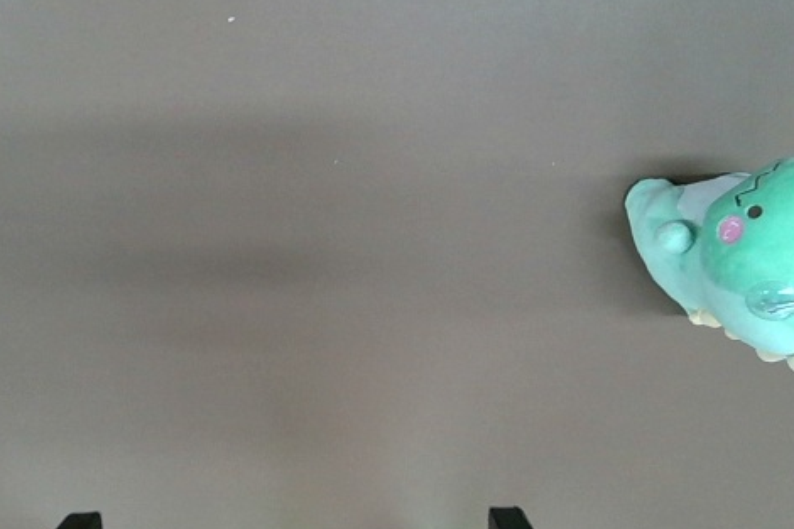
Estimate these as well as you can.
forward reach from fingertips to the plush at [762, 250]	22.8 centimetres
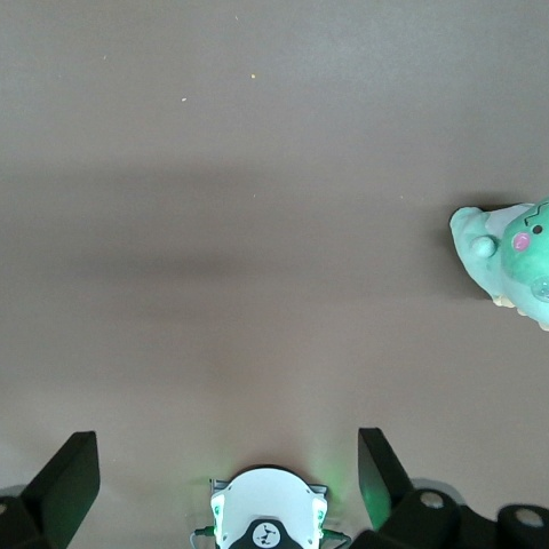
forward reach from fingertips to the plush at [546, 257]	22.7 centimetres
